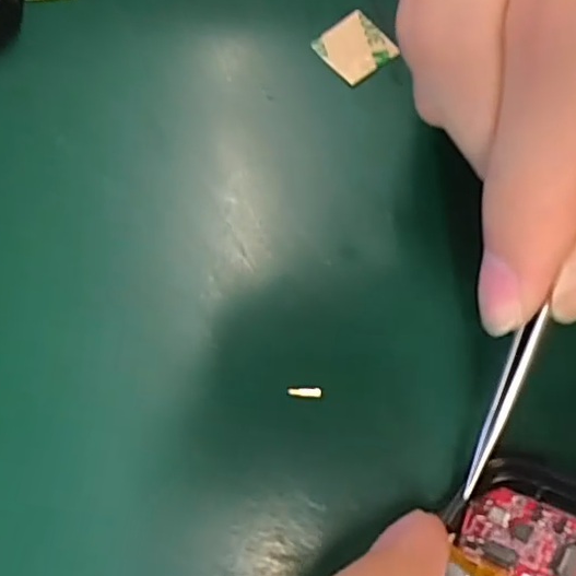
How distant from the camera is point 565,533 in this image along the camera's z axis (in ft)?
0.368

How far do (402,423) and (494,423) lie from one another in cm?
11.4

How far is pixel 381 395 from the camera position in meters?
0.233

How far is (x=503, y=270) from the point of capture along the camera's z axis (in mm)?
108

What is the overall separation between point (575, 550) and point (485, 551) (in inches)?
0.56

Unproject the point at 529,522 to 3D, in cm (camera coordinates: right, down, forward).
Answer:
(4.2, 4.1, 11.6)

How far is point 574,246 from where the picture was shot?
0.330ft

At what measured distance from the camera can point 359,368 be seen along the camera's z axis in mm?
238

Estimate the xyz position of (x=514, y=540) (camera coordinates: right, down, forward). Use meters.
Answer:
(0.039, 0.043, 0.115)

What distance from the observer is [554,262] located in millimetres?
102

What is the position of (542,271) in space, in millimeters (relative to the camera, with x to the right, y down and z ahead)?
(40, -3, 104)

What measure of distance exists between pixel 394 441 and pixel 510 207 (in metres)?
0.139

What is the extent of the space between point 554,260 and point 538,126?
0.022 metres

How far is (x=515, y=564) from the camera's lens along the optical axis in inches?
4.41

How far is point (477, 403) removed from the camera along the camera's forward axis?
0.134m

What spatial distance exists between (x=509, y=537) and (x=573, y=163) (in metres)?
0.065

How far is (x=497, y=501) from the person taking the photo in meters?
0.120
